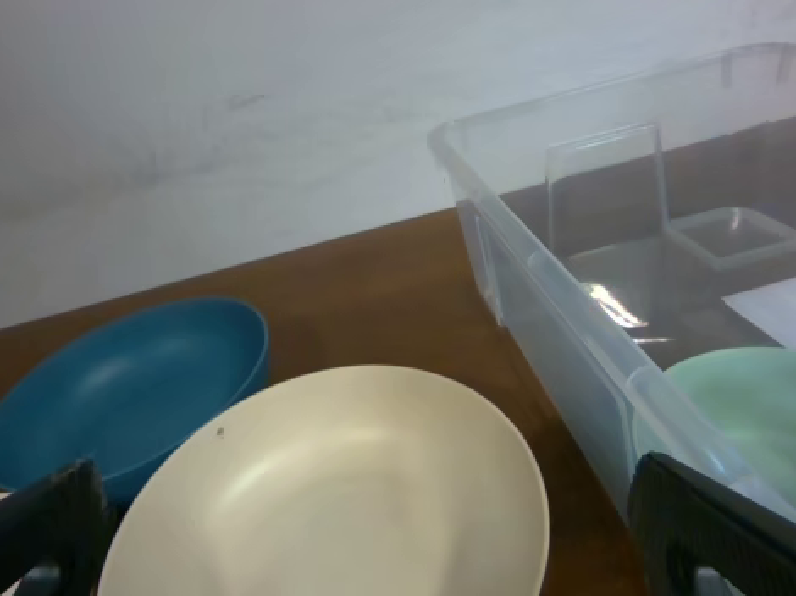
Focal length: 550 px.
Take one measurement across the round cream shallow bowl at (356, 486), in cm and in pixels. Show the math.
Actual span ≈ 19.5 cm
Edges: (149, 480), (541, 480)
Span in pixels = 541 - 149 = 392 px
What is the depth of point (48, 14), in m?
0.483
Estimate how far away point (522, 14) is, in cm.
54.2
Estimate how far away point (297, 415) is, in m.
0.330
